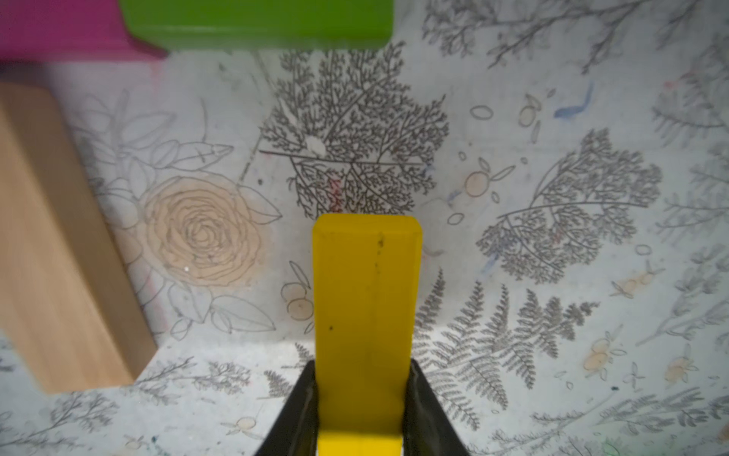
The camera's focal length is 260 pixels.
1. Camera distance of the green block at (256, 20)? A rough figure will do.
Close to 2 inches.
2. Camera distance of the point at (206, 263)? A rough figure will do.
Close to 4 inches.
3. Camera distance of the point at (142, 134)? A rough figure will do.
Close to 3 inches.
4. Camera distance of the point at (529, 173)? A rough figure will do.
Close to 4 inches.
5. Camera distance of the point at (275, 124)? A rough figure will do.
Close to 3 inches.
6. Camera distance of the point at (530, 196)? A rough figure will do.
Close to 4 inches.
